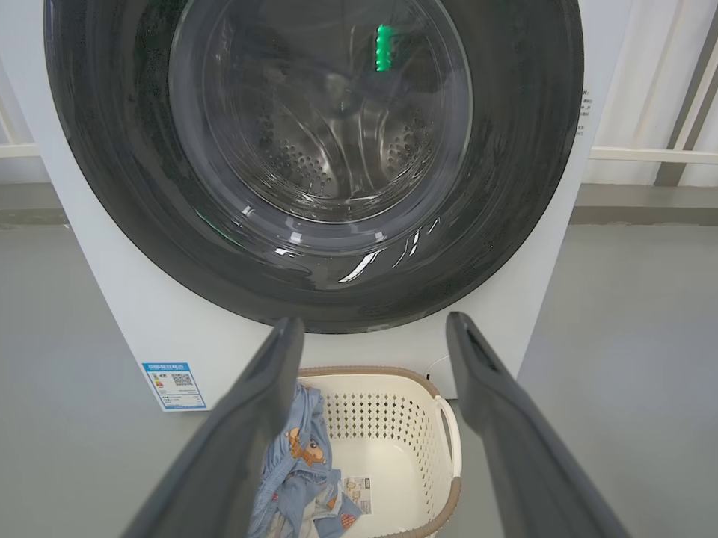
Query: delta depth the point at (603, 176) vs the point at (42, 152)?
Result: 39 inches
Query: which of the point at (18, 294) and the point at (74, 468) does the camera see from farther away
Result: the point at (18, 294)
Query: In this picture, how far from the camera is the point at (644, 128)?
Result: 47 inches
Query: How far back from the lens is the point at (348, 157)?
Result: 17 inches
Query: Measure the straight-line distance from the point at (644, 128) to the point at (42, 152).
Result: 62 inches
Query: What is the depth value of the point at (158, 362)?
Result: 21 inches
